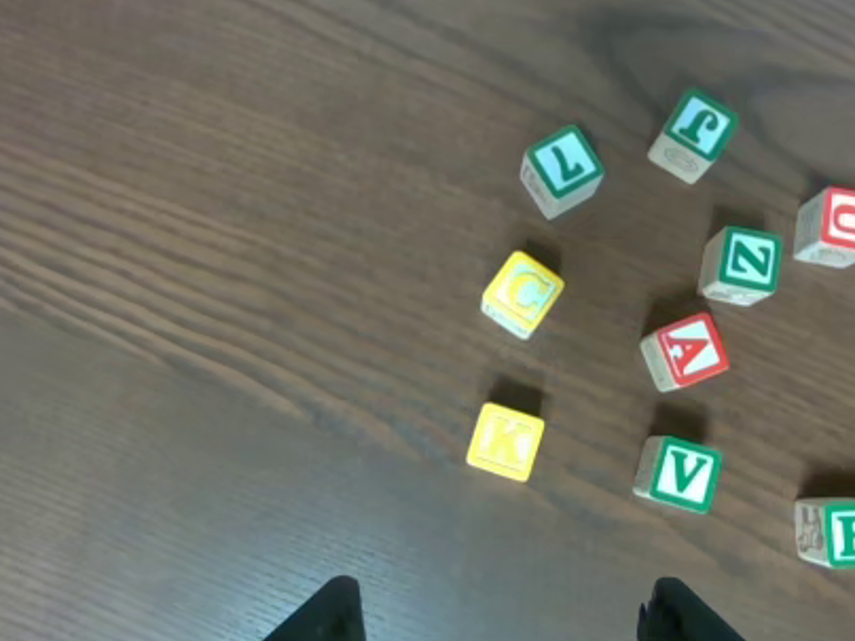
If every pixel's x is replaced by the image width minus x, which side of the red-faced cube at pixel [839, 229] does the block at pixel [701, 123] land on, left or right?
right
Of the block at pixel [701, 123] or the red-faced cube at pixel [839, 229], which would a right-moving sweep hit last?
the red-faced cube
